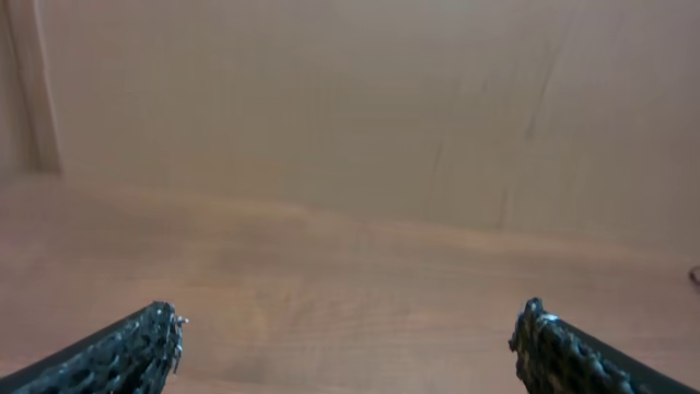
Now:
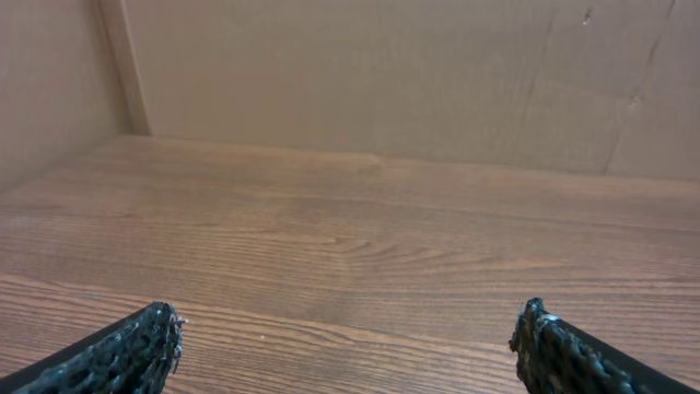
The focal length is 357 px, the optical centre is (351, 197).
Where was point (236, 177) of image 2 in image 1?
[158, 226]
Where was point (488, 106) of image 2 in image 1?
[403, 168]
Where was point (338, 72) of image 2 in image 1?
[268, 129]
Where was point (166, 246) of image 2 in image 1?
[73, 303]
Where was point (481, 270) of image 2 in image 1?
[389, 323]
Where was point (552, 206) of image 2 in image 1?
[454, 260]
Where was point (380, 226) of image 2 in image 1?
[300, 279]
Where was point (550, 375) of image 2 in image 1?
on the gripper
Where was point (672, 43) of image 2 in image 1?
[541, 128]
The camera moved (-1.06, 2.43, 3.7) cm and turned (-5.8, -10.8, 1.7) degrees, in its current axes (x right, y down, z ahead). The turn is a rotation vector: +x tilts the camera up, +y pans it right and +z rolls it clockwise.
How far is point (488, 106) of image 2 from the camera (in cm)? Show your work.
Match in image 1: (403, 168)
Lens distortion: small
Without the rotation = (403, 168) rotated by (5.8, 10.8, -1.7) degrees = (474, 126)
Parallax in y = 126 - 106 = 20 px
Pixels from centre = 126 - 197 = -71 px
Depth = (focal length * move down - pixels from centre * move ahead) / parallax = (357 * 2.43 - (-71) * 3.7) / 20 = (867.51 - (-262.7)) / 20 = 1130.21 / 20 = 56.5 cm
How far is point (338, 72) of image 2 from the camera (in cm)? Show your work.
Match in image 1: (268, 129)
Lens distortion: small
Without the rotation = (268, 129) rotated by (5.8, 10.8, -1.7) degrees = (333, 94)
Parallax in y = 94 - 72 = 22 px
Pixels from centre = 94 - 197 = -103 px
Depth = (focal length * move down - pixels from centre * move ahead) / parallax = (357 * 2.43 - (-103) * 3.7) / 22 = (867.51 - (-381.1)) / 22 = 1248.61 / 22 = 56.8 cm
